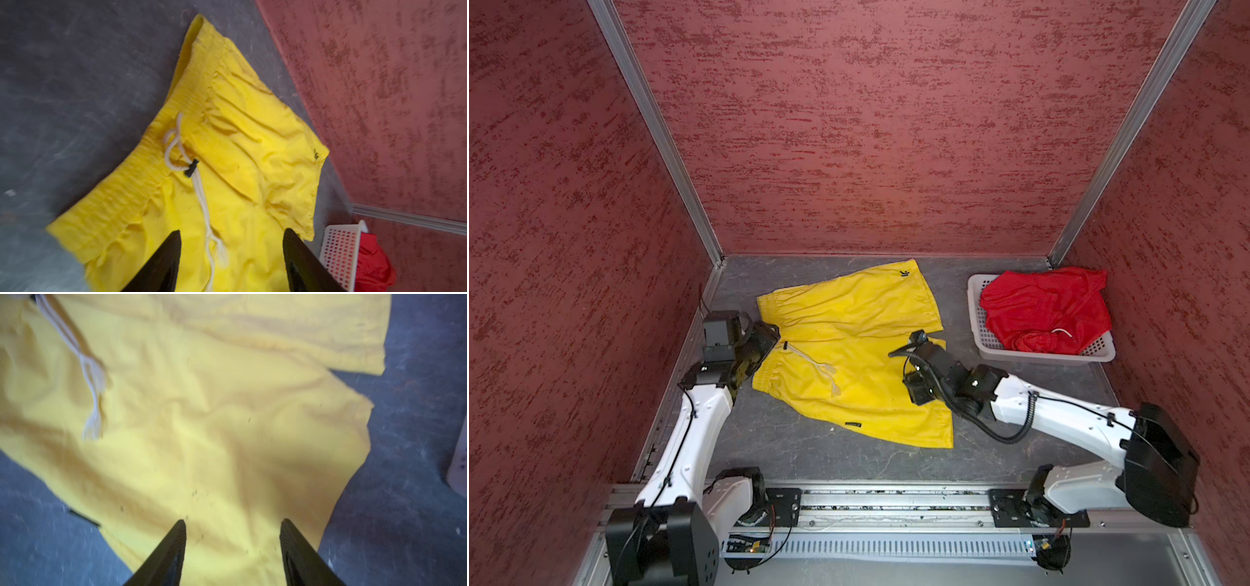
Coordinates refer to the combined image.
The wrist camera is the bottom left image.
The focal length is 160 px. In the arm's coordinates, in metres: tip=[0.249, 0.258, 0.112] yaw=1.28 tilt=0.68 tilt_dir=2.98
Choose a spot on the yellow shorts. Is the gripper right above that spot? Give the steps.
Yellow shorts: pixel (202, 408)
Spot straight below the gripper: (237, 503)
Error right in the picture ≈ -0.038 m
Error up in the picture ≈ 0.100 m
Picture right, in the arm's axes = (cos(yaw), sin(yaw)) = (cos(1.28), sin(1.28)) = (0.287, 0.958)
Picture up, in the arm's axes = (-sin(yaw), cos(yaw)) = (-0.958, 0.287)
Move = error right × picture right + error up × picture up = -0.038 × (0.287, 0.958) + 0.100 × (-0.958, 0.287) = (-0.107, -0.008) m
Goal = tip + move = (0.249, 0.258) + (-0.107, -0.008) = (0.142, 0.250) m
Length of the move = √((-0.107)² + (-0.008)²) = 0.107 m
Lined up (within 0.02 m)? 0.107 ≥ 0.02, so no
